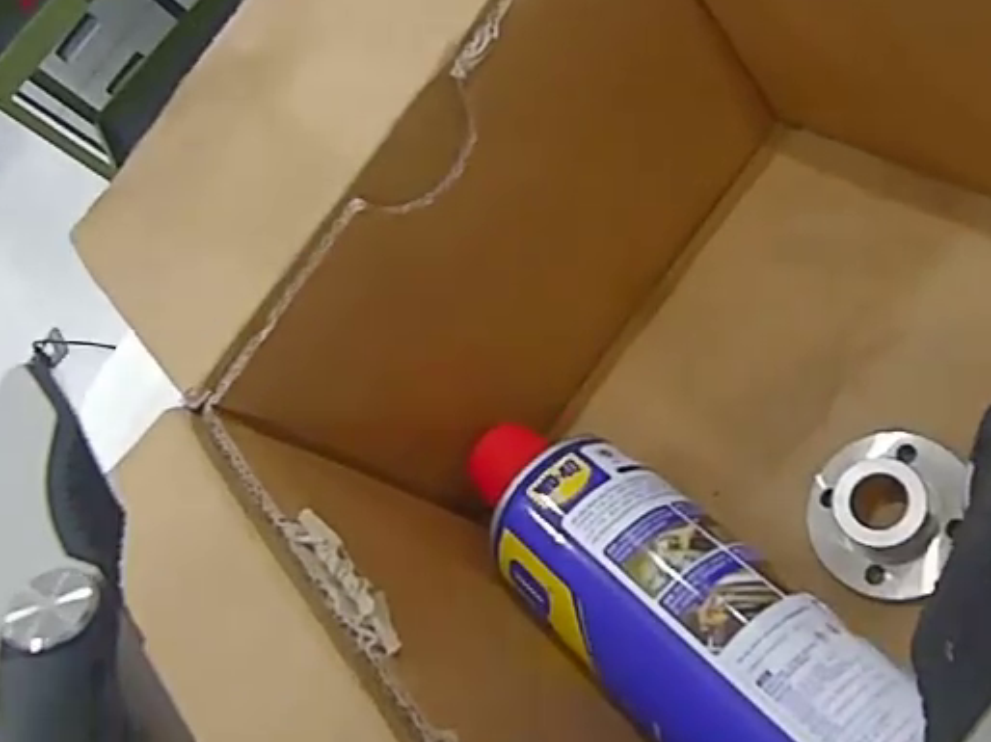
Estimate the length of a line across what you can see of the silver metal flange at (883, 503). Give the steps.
Actual size: about 5.8 cm
Edges: (852, 594), (909, 433)
Size in the image = sqrt((909 - 852)^2 + (594 - 433)^2) = 171 px
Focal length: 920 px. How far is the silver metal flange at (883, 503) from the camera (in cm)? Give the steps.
Depth = focal length * actual size / size in the image = 920 * 5.8 / 171 = 31.2 cm
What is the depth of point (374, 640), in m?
0.224
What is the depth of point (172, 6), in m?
1.898
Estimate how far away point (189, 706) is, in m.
0.227
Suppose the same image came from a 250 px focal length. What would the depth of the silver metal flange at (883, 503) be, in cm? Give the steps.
Depth = focal length * actual size / size in the image = 250 * 5.8 / 171 = 8.5 cm
